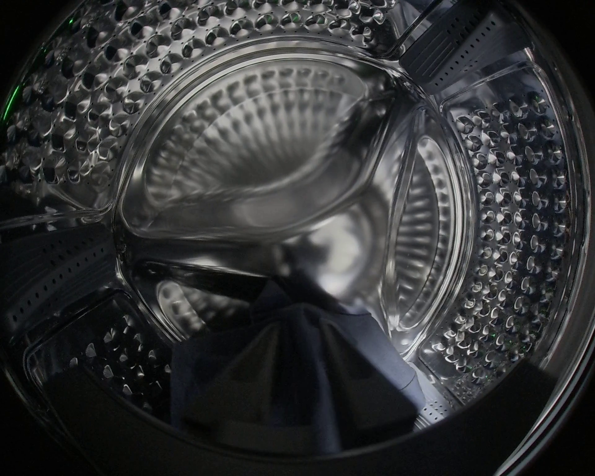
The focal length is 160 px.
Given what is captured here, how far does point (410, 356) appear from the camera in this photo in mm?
201

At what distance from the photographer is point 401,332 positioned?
7.95 inches

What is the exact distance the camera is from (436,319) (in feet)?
0.648
